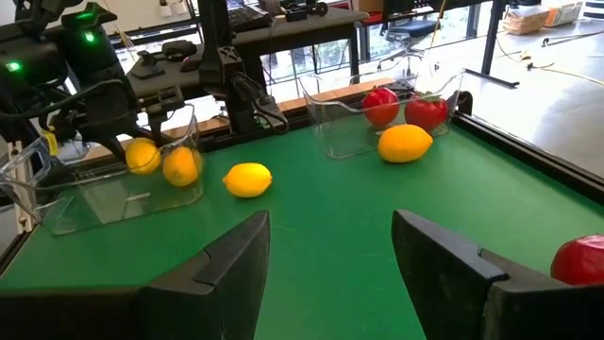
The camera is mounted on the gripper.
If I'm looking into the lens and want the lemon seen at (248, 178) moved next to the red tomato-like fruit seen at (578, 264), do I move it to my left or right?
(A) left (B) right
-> (A)
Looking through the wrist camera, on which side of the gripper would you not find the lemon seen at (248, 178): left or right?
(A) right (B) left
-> (A)
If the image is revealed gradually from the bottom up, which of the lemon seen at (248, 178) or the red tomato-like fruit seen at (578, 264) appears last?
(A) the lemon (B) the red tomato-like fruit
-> (A)
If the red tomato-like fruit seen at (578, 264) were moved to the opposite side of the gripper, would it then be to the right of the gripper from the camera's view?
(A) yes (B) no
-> (B)
